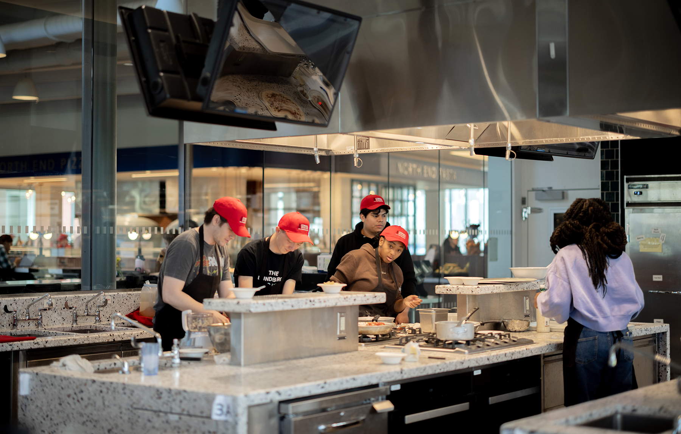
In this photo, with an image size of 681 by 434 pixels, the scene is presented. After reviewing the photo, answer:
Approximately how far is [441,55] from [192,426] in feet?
7.48

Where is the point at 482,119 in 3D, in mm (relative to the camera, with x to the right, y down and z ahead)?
(724, -493, 3764)

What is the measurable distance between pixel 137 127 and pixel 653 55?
4.69 m

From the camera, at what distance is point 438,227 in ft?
32.1

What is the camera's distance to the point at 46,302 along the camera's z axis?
5.42m

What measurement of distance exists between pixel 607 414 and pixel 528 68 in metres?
1.73

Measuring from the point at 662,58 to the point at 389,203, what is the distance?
6.07 meters

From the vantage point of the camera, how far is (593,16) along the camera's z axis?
349 centimetres

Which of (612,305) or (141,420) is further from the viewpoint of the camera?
(612,305)

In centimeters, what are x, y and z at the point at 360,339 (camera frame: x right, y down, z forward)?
(11, 69, 418)

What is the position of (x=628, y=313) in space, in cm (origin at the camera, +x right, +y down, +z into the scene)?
(156, 52, 401)

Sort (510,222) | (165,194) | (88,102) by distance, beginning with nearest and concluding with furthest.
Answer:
(88,102) < (165,194) < (510,222)

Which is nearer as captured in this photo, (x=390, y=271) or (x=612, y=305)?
(x=612, y=305)

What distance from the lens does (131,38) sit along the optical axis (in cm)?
330

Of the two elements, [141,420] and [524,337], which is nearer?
[141,420]

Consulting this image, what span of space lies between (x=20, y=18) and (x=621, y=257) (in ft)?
15.4

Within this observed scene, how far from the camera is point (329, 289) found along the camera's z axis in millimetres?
3848

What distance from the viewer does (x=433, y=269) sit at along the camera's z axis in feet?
31.7

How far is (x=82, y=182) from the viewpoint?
6152 millimetres

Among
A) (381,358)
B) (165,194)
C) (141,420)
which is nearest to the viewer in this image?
(141,420)

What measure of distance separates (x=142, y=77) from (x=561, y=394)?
301 centimetres

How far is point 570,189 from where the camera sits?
33.6 feet

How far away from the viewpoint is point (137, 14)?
10.7ft
